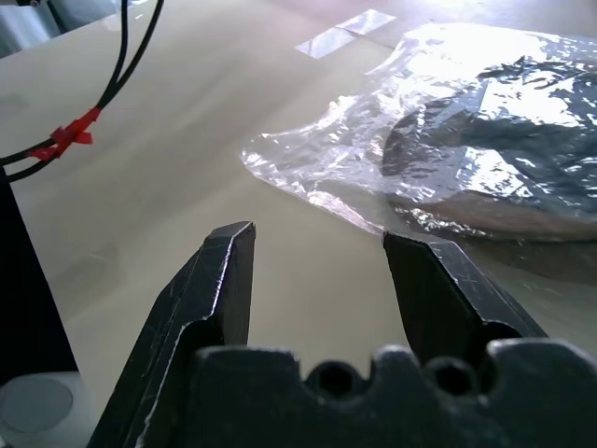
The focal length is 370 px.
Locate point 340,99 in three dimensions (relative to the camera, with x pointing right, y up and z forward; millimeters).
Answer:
(36, 97, 287)

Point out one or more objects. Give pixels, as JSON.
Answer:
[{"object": "clear plastic bag", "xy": [485, 104]}]

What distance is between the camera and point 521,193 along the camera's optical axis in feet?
0.562

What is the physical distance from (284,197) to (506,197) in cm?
12.6

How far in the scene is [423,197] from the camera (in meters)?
0.198

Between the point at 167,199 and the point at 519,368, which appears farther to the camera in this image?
the point at 167,199

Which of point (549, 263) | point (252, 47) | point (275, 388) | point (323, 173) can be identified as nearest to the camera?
point (275, 388)

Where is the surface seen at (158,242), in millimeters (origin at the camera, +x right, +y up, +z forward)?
(-89, -12, 240)

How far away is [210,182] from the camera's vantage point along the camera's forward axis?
0.870ft

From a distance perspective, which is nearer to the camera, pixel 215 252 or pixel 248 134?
pixel 215 252

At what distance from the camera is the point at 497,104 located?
21.8 centimetres

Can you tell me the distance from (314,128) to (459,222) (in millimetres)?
129

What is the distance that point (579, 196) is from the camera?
0.529 ft

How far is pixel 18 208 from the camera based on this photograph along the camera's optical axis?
0.298 meters

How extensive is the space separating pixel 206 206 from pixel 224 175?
2.9cm

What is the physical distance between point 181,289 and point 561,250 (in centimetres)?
17.5

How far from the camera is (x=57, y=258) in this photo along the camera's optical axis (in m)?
0.248

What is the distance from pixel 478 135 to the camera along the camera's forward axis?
0.206 meters
